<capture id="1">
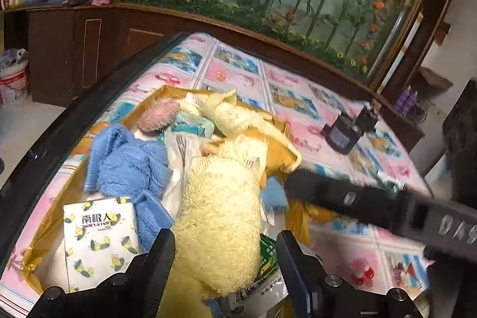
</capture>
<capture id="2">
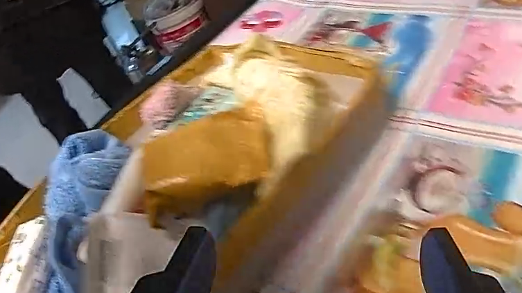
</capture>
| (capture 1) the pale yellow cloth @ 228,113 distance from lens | 27.3 cm |
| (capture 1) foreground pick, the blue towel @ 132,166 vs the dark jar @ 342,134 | The blue towel |
